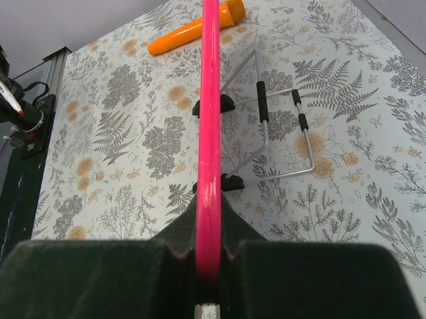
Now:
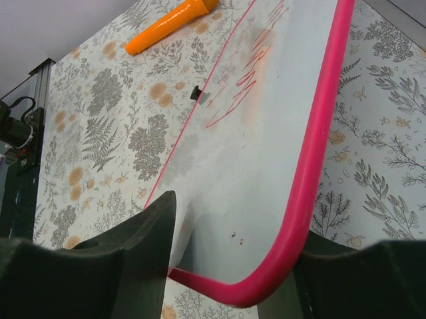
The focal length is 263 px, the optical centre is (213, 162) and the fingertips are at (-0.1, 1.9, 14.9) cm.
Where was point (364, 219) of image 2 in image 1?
[372, 239]
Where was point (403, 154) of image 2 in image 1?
[413, 182]
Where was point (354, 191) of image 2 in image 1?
[364, 211]
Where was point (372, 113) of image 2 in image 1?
[386, 140]
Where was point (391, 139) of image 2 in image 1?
[403, 166]
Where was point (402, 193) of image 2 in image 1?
[410, 218]
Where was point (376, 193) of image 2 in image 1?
[385, 215]
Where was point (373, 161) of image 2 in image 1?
[384, 185]
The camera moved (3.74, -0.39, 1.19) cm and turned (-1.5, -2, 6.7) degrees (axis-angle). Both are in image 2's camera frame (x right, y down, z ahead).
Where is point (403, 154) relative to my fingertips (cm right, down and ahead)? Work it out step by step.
Match in image 1: (413, 182)
Lens distortion: small
Corrected for the turn = (413, 182) rotated by (1.5, 2, -6.7) degrees = (428, 151)
Shift in x = 428 − 403 = 25 px
Pixels from centre = 428 − 213 = 215 px
Depth = (focal length × move right − pixels from centre × move ahead) ÷ shift = (263 × 3.74 − 215 × 1.19) ÷ 25 = (983.62 − 255.85) ÷ 25 = 727.77 ÷ 25 = 29.1 cm
Right of the camera ≈ 21.4 cm
Down from the camera ≈ -0.9 cm
Offset = (right, down, depth) − fingertips = (21.4, -0.9, 29.1) − (-0.1, 1.9, 14.9) = (21.5, -2.8, 14.2) cm
Between the fingers? no
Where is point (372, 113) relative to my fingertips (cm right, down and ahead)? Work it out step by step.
Match in image 1: (386, 140)
Lens distortion: small
Corrected for the turn = (386, 140) rotated by (1.5, 2, -6.7) degrees = (396, 111)
Shift in x = 396 − 372 = 24 px
Pixels from centre = 396 − 213 = 183 px
Depth = (focal length × move right − pixels from centre × move ahead) ÷ shift = (263 × 3.74 − 183 × 1.19) ÷ 24 = (983.62 − 217.77) ÷ 24 = 765.85 ÷ 24 = 31.9 cm
Right of the camera ≈ 19.6 cm
Down from the camera ≈ -6.1 cm
Offset = (right, down, depth) − fingertips = (19.6, -6.1, 31.9) − (-0.1, 1.9, 14.9) = (19.7, -8.0, 17.0) cm
Between the fingers? no
